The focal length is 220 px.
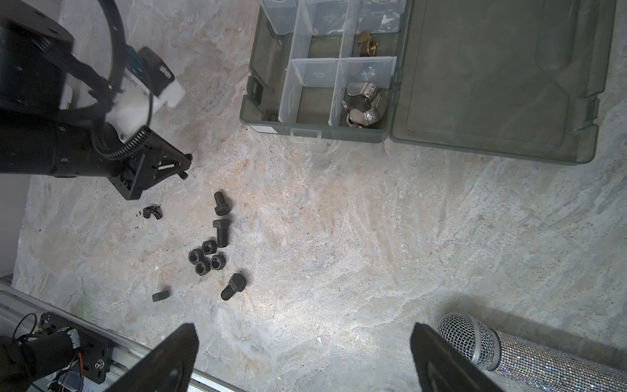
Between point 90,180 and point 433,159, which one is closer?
point 433,159

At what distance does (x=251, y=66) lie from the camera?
0.309 meters

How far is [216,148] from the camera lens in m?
0.378

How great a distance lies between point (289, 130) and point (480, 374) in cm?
29.1

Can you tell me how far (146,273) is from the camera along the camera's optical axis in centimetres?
40.3

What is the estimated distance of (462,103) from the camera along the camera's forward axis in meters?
0.273

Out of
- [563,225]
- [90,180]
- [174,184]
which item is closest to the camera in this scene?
[563,225]

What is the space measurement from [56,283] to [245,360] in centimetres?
47.1

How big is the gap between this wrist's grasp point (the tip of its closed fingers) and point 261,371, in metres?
0.298

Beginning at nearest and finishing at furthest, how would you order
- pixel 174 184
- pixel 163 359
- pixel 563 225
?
1. pixel 163 359
2. pixel 563 225
3. pixel 174 184

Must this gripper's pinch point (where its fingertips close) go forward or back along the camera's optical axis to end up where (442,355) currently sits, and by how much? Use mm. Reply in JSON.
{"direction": "back", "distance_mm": 22}

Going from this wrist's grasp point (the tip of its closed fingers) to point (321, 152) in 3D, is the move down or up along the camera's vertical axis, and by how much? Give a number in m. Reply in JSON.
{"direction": "up", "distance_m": 0.129}

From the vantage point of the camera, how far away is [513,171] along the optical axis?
256 millimetres

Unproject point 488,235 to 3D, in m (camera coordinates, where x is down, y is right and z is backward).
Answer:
(0.027, 0.219, -0.259)

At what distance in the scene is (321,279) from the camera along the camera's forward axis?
312 mm

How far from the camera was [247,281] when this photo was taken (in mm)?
344

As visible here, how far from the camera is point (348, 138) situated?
0.963 ft

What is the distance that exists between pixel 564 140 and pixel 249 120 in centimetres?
37.0

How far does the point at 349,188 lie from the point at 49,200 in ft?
2.185

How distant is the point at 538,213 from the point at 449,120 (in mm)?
139

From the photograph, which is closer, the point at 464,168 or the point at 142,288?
the point at 464,168

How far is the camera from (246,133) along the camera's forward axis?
14.28 inches

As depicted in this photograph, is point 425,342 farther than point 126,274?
No

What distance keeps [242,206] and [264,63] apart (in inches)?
8.22

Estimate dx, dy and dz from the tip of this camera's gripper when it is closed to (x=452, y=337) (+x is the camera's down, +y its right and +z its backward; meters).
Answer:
(0.072, 0.155, -0.131)

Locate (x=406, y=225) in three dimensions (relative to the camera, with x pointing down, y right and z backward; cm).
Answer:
(1.9, 13.4, -28.4)

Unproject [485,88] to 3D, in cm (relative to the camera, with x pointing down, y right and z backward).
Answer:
(-13.9, 22.2, -26.8)
